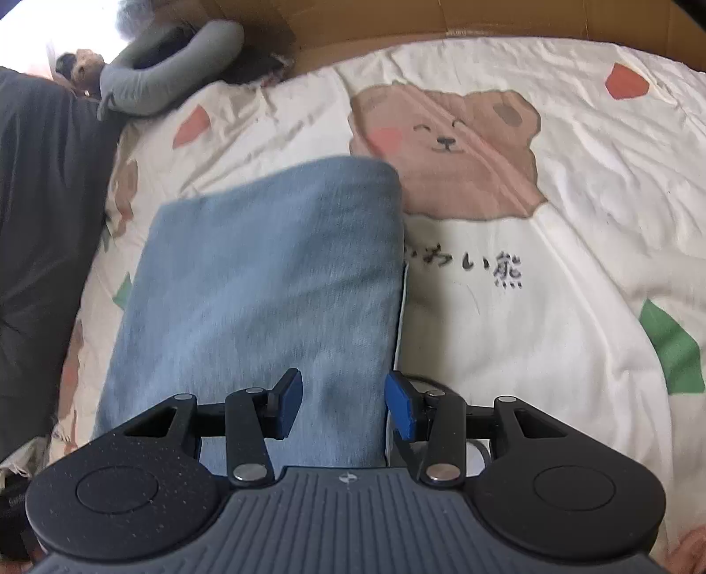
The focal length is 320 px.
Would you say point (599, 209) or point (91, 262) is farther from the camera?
point (91, 262)
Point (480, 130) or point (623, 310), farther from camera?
point (480, 130)
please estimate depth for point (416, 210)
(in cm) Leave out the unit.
23.8
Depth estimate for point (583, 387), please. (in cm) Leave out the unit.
14.6
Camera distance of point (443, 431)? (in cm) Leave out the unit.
7.3
